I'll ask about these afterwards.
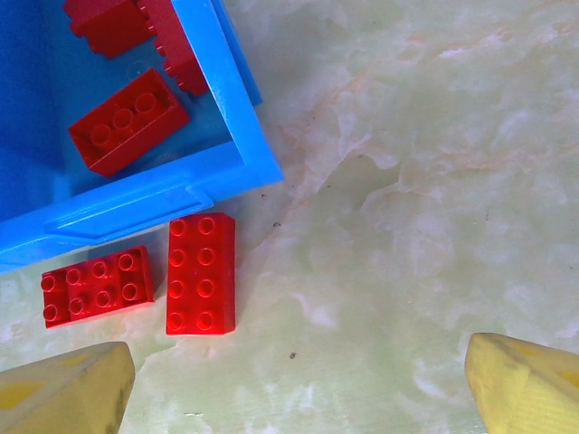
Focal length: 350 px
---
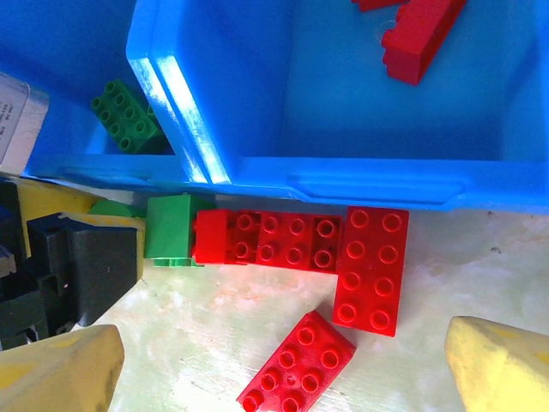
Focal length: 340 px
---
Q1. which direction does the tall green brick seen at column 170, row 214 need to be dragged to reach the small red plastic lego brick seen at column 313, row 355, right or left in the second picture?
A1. right

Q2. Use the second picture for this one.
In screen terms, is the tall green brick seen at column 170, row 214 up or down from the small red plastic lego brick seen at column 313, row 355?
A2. up

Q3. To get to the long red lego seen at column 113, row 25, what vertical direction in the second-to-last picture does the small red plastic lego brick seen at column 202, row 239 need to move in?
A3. up

